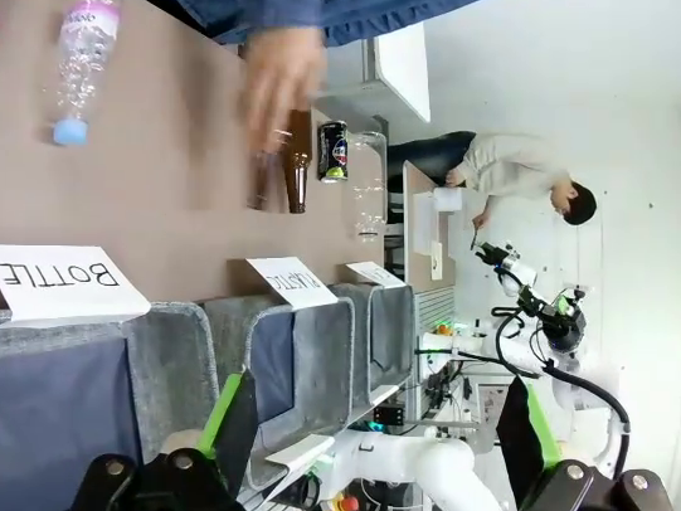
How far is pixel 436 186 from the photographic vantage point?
94.99 inches

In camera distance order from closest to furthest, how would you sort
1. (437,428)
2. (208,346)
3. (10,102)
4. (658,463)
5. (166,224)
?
(10,102)
(208,346)
(166,224)
(437,428)
(658,463)

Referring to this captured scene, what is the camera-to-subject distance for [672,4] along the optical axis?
144.8cm

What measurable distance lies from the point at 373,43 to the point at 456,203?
1.321 m

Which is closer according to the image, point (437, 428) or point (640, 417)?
point (437, 428)

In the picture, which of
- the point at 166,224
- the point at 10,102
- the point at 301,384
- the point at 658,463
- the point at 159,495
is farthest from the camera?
the point at 658,463

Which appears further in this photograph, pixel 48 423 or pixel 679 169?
pixel 679 169

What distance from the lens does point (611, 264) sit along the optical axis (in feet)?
8.824

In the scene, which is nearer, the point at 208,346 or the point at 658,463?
the point at 208,346

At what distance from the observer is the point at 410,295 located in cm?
104.4

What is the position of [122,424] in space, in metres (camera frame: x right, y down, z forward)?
(-0.230, 0.175, 0.419)

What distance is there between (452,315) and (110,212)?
2.735m

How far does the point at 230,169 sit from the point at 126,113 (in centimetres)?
18.9

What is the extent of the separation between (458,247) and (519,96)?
1136mm

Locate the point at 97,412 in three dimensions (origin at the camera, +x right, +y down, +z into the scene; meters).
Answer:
(-0.243, 0.153, 0.391)

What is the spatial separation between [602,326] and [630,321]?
0.665 feet

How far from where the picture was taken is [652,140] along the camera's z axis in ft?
8.317

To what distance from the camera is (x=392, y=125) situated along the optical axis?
3525 millimetres

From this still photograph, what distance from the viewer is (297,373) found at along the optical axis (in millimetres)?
743

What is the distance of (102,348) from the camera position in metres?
0.406

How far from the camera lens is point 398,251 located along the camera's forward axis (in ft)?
7.126

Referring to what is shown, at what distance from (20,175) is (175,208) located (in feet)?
0.669

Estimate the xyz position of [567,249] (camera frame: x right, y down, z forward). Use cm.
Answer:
(153.8, -5.1, 284.7)
